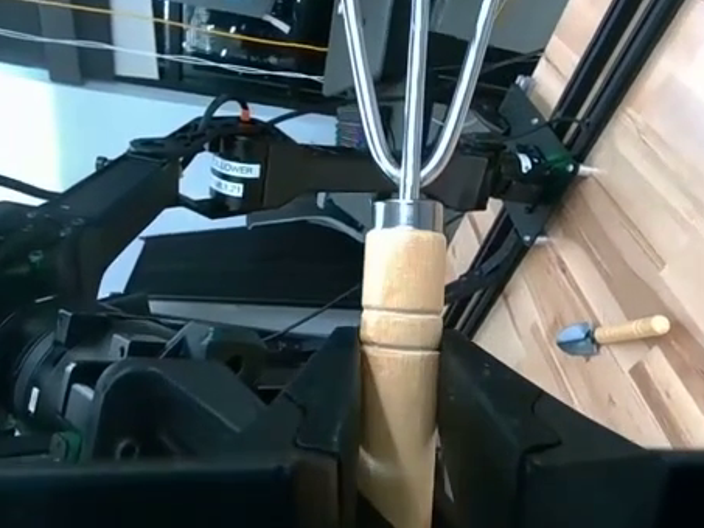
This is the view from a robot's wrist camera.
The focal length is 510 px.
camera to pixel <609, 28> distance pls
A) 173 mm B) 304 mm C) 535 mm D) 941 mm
C
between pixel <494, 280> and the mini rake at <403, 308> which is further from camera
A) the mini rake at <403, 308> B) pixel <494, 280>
B
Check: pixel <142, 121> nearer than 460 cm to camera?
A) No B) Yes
B
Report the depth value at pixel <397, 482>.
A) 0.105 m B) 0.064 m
A
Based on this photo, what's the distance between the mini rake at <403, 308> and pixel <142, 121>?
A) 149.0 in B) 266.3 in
A
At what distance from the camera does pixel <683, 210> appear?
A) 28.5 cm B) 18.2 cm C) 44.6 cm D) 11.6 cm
C
